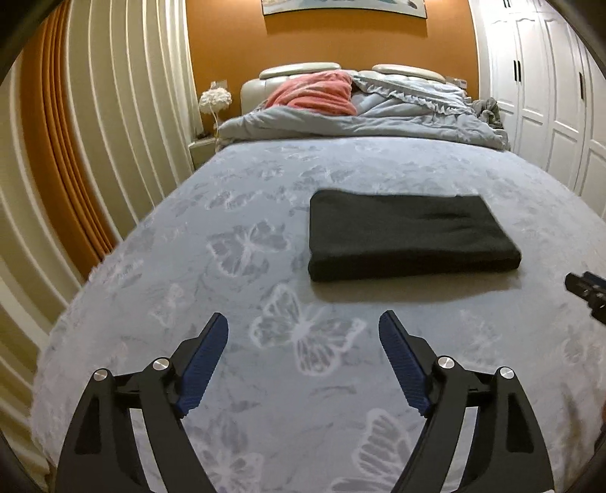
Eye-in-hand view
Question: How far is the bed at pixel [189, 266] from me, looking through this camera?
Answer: ~337 mm

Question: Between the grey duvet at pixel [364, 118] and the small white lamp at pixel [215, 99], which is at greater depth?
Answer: the small white lamp

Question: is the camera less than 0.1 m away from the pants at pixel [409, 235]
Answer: no

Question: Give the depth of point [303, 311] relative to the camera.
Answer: ~253 mm

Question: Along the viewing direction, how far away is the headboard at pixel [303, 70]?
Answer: ~1364 mm

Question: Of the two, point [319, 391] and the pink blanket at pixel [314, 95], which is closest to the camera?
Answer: point [319, 391]

